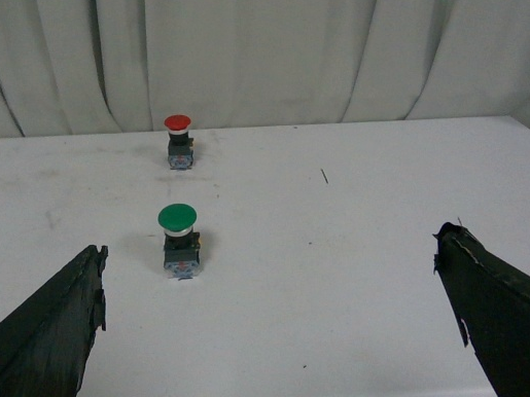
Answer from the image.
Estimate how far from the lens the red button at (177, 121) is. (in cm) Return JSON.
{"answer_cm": 58.7}
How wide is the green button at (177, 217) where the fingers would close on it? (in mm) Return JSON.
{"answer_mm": 37}
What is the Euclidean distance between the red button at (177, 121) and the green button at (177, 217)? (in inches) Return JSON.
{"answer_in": 8.2}
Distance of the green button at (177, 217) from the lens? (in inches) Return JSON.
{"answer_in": 16.3}
